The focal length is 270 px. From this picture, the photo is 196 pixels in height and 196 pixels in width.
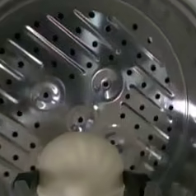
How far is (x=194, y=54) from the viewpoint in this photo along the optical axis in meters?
0.312

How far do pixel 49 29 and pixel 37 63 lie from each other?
0.129ft

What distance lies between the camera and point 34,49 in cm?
28.9

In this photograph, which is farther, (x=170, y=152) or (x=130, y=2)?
(x=170, y=152)

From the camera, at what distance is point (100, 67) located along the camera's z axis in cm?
31.5

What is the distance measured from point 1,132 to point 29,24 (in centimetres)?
12.2

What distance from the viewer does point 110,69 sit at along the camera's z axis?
320mm

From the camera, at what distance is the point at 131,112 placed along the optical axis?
337 millimetres

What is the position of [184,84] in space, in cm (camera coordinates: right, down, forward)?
(10.5, -1.6, 34.5)

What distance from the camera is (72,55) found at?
0.303 m

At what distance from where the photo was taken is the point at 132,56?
0.327m

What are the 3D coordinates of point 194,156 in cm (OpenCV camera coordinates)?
(11.4, 7.0, 33.0)

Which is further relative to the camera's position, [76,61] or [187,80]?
[187,80]

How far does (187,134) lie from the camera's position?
1.142 ft

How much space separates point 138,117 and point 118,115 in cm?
2.8

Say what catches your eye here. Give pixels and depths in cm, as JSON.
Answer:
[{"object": "steamer", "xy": [82, 76], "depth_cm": 31.0}]

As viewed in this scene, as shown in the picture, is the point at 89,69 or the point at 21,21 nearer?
the point at 21,21

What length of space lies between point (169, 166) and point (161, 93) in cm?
9.6
